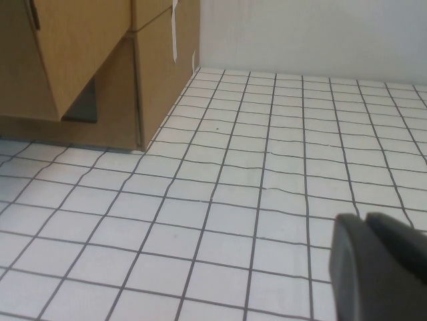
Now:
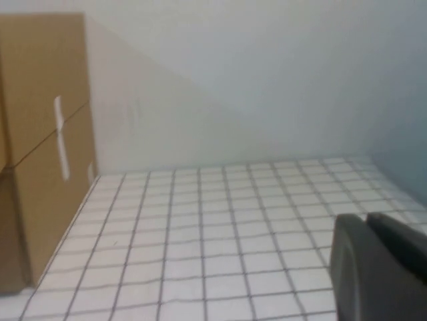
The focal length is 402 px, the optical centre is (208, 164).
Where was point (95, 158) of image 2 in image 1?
[199, 47]
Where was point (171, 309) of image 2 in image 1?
[272, 195]
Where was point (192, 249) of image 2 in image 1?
[294, 148]
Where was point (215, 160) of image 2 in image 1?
[322, 69]
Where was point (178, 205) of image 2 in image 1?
[279, 107]
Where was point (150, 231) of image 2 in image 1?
[251, 125]
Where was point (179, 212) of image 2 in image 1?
[281, 114]
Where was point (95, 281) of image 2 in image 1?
[198, 158]
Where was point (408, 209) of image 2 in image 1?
out of view
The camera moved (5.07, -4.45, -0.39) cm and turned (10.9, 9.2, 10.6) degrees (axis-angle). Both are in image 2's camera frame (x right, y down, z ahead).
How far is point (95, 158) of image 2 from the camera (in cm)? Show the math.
Match in image 1: (199, 47)
Lens distortion: small
Corrected for the turn = (199, 47) rotated by (-10.9, -9.2, -10.6) degrees = (121, 134)
Shift in x = 121 - 95 = 26 px
Pixels from centre = 121 - 208 = -87 px
Depth = (focal length * move right - pixels from centre * move ahead) / shift = (402 * 5.07 - (-87) * (-0.39)) / 26 = (2038.14 - 33.93) / 26 = 2004.21 / 26 = 77.1 cm
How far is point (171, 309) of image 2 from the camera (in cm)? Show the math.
Match in image 1: (272, 195)
Lens distortion: small
Corrected for the turn = (272, 195) rotated by (-10.9, -9.2, -10.6) degrees = (220, 266)
Shift in x = 220 - 171 = 49 px
Pixels from centre = 220 - 208 = 12 px
Depth = (focal length * move right - pixels from centre * move ahead) / shift = (402 * 5.07 - 12 * (-0.39)) / 49 = (2038.14 - (-4.68)) / 49 = 2042.82 / 49 = 41.7 cm
